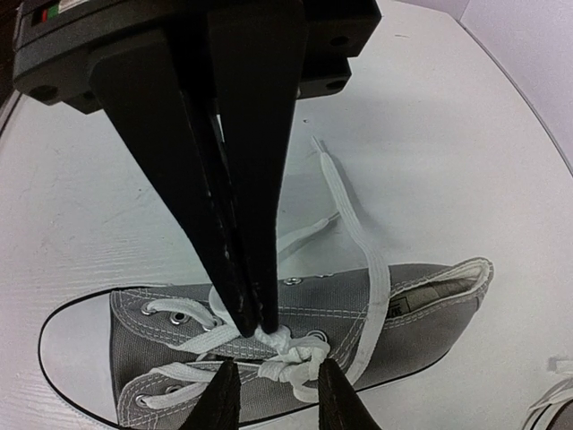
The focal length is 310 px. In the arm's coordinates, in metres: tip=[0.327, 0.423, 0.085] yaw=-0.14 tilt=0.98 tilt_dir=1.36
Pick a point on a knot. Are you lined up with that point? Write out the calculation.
Knot: at (291, 354)
Spot straight below the gripper: (277, 371)
Error right in the picture ≈ 0.005 m
Error up in the picture ≈ 0.008 m
Picture right, in the arm's axes = (cos(yaw), sin(yaw)) = (cos(-0.14), sin(-0.14)) = (0.990, -0.140)
Picture up, in the arm's axes = (-sin(yaw), cos(yaw)) = (0.140, 0.990)
Move = error right × picture right + error up × picture up = 0.005 × (0.990, -0.140) + 0.008 × (0.140, 0.990) = (0.006, 0.007) m
Target = tip + move = (0.327, 0.423) + (0.006, 0.007) = (0.333, 0.430) m
Length of the move = √(0.006² + 0.007²) = 0.009 m
Lined up (within 0.02 m)? 0.009 < 0.02, so yes
